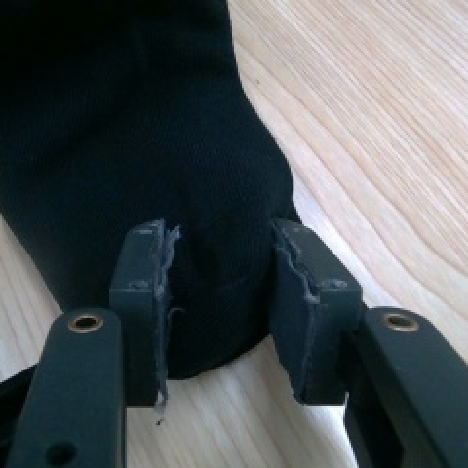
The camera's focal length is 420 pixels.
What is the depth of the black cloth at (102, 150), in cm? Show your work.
Physical size ≈ 8.6 cm
Opposite edges: (3, 211), (237, 70)
Size in the image = √((237 − 3)² + (211 − 70)²) = 273 px
Distance = focal length × physical size / size in the image = 420 × 8.6 / 273 = 13.2 cm
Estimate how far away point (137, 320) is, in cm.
7.0
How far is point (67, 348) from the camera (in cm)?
6.2
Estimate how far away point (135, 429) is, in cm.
10.1
